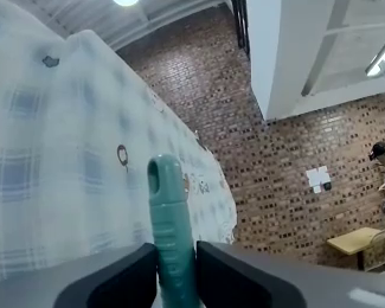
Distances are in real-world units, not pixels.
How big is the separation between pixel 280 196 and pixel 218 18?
310.5 cm

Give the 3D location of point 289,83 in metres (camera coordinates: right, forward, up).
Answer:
(0.936, 1.556, 0.668)

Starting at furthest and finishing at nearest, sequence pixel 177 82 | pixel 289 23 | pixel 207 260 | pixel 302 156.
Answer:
pixel 177 82 > pixel 302 156 > pixel 289 23 > pixel 207 260

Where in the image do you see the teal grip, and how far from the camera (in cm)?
(168,233), 9.8 cm

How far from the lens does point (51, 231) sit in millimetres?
96

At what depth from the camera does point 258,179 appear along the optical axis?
7.464 feet

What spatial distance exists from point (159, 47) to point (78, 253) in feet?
11.75

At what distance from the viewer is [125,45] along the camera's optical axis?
3245mm

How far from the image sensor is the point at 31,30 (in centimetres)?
14.2

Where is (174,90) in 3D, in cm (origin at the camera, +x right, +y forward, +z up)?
(-27.4, 275.0, 101.8)

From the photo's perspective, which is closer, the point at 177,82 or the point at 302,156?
the point at 302,156

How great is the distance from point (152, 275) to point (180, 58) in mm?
3222

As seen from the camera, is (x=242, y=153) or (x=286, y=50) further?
(x=242, y=153)

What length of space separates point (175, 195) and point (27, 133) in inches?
5.33

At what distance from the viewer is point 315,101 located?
2.22 metres

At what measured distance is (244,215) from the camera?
88.78 inches

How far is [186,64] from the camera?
277.3 cm

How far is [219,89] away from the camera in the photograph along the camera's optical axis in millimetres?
2572
